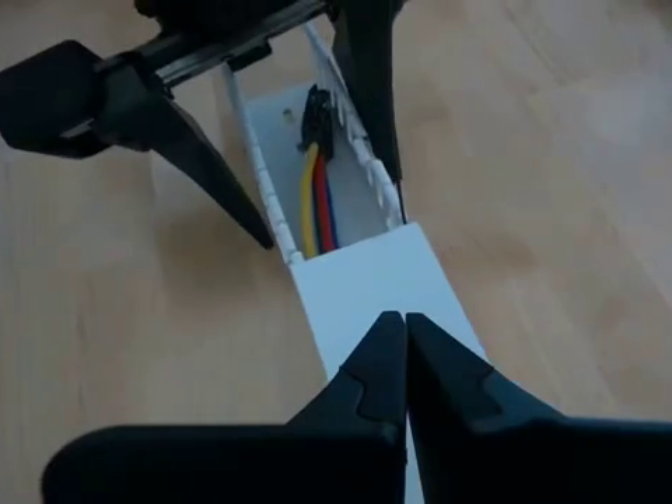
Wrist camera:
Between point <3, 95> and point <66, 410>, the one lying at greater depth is point <66, 410>.
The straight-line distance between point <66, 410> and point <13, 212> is 0.12 m.
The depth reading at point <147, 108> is 0.17 m.
